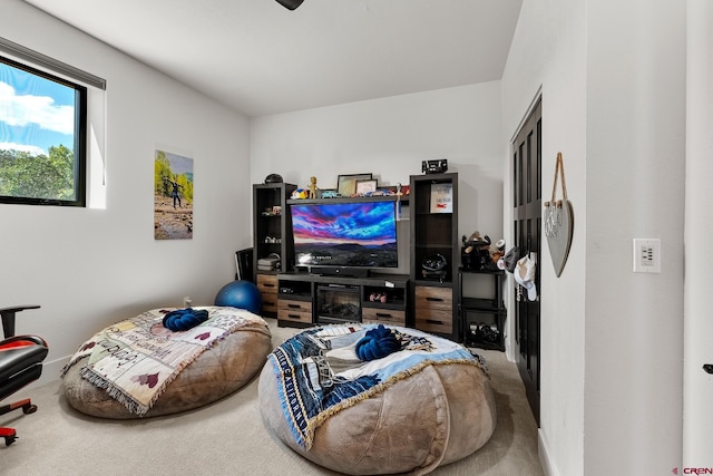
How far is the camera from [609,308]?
1.09m

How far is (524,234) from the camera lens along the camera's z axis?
7.60 feet

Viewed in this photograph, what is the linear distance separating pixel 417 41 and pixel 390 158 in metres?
1.38

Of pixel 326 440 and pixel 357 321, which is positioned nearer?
pixel 326 440

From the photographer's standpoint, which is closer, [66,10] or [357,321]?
[66,10]

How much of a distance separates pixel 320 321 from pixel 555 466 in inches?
106

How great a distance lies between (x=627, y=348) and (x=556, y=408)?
527mm

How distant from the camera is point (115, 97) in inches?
114

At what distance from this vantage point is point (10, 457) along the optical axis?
1.63 meters

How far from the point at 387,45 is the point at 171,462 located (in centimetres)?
336

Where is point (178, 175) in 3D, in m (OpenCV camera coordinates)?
(-2.05, -0.72, 3.55)

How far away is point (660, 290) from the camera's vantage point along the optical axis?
1.06 m

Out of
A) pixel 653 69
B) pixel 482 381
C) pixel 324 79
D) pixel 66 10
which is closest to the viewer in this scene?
pixel 653 69

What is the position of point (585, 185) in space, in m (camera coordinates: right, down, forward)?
(0.83, -0.19, 1.11)

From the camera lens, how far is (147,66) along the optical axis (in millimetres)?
3182

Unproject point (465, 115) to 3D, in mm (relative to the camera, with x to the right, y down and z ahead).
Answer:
(1259, -1421, 3570)

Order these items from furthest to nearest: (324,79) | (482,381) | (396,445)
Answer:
(324,79) → (482,381) → (396,445)

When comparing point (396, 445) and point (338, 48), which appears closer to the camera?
point (396, 445)

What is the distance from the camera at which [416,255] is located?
348cm

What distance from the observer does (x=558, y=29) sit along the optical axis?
1.40 meters

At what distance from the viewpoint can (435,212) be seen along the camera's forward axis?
350 cm

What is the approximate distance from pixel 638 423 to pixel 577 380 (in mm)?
203

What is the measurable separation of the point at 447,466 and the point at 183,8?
3454 mm
